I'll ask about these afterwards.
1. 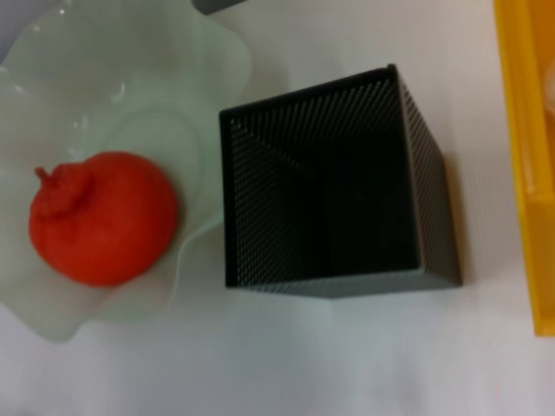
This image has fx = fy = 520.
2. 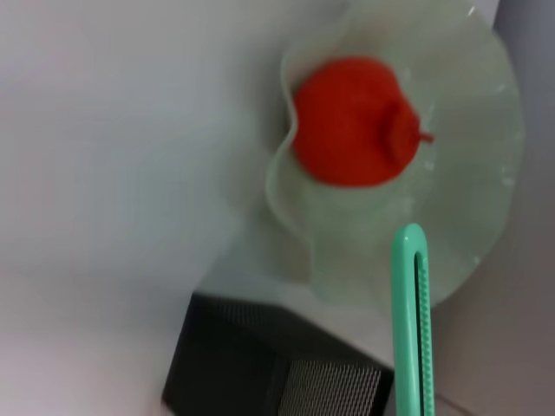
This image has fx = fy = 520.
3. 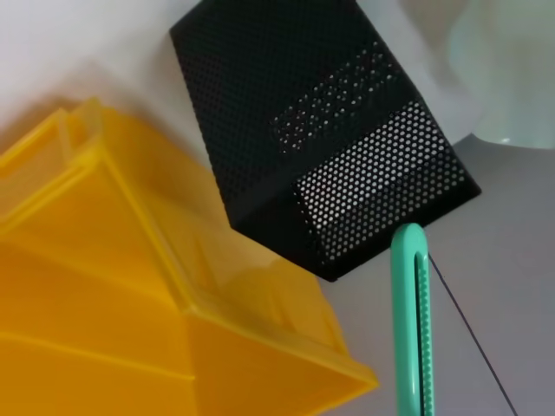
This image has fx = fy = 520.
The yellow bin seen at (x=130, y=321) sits 13.7 in from the camera.
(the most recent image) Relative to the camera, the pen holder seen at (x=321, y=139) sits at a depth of 6.2 in.
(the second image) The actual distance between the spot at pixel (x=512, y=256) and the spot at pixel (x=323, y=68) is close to 8.5 in.
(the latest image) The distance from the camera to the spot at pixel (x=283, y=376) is 13.5 in.
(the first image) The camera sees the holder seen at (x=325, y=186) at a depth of 11.6 in.
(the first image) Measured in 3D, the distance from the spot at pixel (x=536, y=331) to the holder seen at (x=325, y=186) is 5.4 in.
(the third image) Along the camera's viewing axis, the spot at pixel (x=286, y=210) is 8.7 in out.
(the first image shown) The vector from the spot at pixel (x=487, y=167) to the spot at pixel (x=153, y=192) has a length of 7.3 in.
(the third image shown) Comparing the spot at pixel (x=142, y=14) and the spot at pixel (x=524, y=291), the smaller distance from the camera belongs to the spot at pixel (x=142, y=14).
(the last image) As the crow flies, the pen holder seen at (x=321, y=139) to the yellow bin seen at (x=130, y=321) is 9.4 in.
